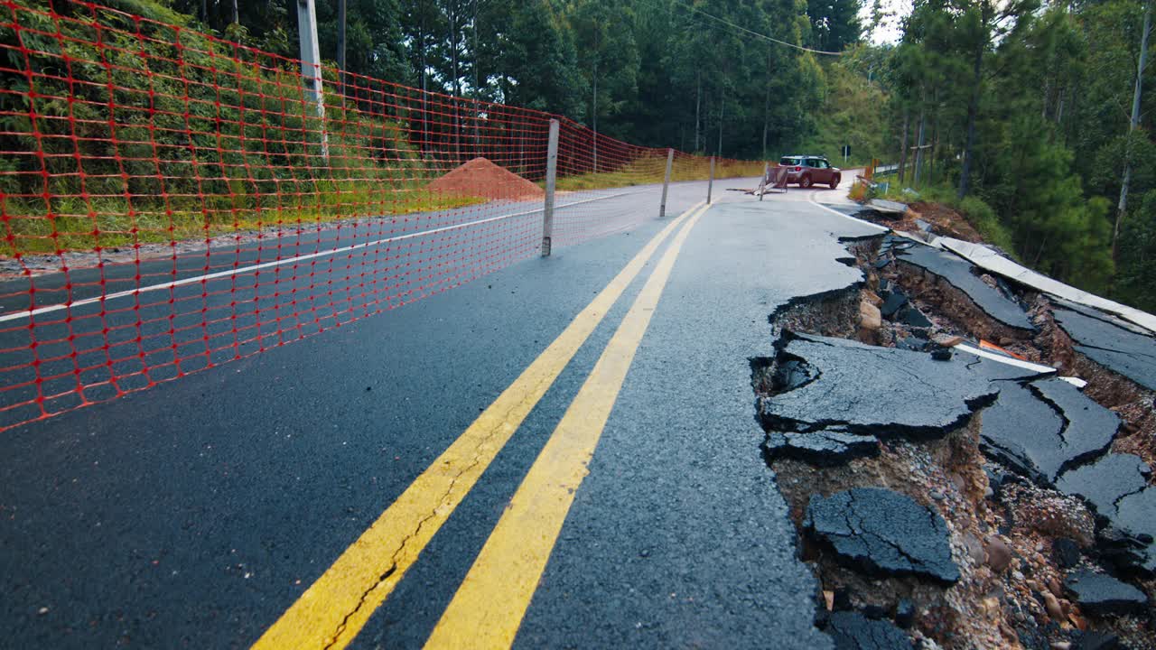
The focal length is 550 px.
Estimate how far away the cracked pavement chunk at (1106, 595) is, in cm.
229.3
